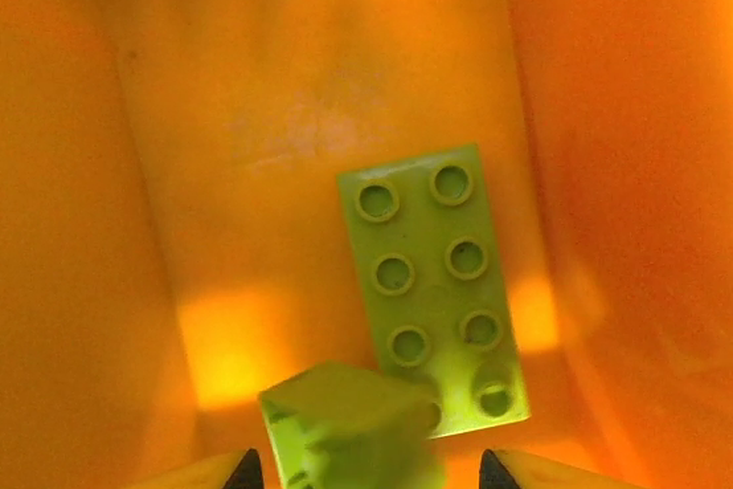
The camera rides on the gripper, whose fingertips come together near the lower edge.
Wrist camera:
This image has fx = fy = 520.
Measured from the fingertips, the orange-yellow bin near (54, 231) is 7.4 cm away.
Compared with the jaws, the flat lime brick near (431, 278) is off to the right.
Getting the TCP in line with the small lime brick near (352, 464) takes 0.3 cm to the left and 0.1 cm up.
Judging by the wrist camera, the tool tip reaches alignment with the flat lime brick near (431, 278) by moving up.
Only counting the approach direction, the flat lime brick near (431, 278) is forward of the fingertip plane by 3.4 cm.
